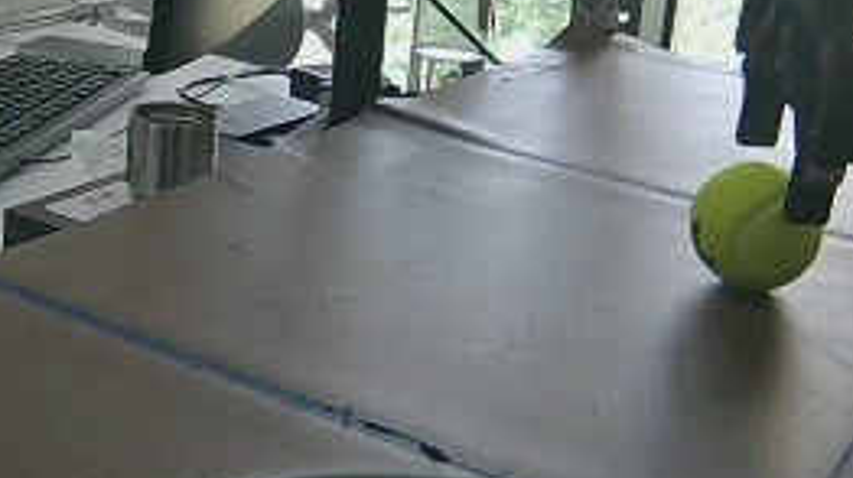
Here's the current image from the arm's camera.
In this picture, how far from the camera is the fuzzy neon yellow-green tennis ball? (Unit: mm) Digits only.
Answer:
774
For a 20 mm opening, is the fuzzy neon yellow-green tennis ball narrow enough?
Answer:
no
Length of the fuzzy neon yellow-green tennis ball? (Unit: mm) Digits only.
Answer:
66
